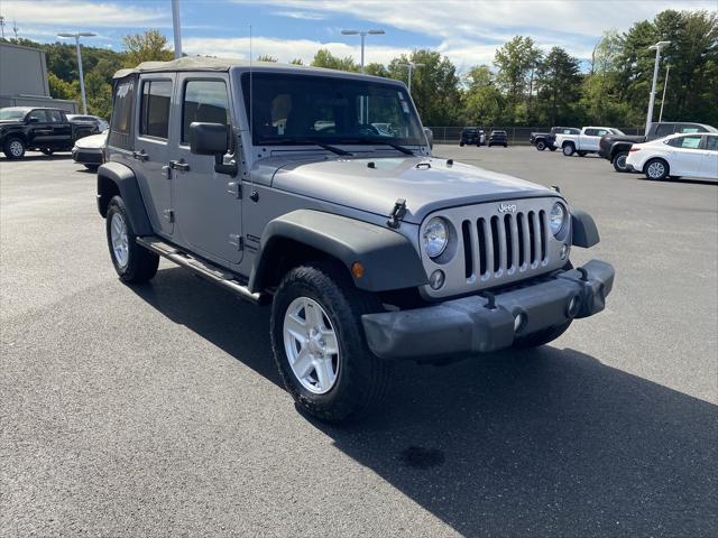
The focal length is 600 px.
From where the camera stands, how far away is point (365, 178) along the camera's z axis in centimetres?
357

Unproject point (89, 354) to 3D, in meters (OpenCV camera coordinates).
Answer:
(-1.97, 0.63, 4.40)

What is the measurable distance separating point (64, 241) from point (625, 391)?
23.6 ft

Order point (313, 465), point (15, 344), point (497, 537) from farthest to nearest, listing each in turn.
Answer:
point (15, 344)
point (313, 465)
point (497, 537)

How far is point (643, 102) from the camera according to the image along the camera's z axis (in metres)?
69.6

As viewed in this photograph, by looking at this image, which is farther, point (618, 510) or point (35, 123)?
point (35, 123)

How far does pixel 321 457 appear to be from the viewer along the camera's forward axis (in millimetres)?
3184

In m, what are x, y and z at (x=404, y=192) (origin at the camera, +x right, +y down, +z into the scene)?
(0.25, -0.42, 3.31)

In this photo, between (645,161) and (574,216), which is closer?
(574,216)

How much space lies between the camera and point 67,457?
10.2 feet

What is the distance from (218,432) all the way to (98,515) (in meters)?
0.83

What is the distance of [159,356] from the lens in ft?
14.5

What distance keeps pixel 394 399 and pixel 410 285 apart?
46.4 inches

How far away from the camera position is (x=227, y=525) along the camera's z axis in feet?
8.63

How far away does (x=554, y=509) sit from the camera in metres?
2.78

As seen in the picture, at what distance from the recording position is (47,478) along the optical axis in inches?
115

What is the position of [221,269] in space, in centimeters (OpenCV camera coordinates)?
(-103, 0, 451)

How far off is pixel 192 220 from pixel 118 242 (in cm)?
189

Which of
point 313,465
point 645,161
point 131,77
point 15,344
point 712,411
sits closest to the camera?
point 313,465

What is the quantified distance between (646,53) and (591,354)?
246 feet

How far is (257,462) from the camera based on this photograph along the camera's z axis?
3.11 meters

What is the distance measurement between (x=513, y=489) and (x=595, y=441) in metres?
0.76

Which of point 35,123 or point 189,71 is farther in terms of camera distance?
point 35,123
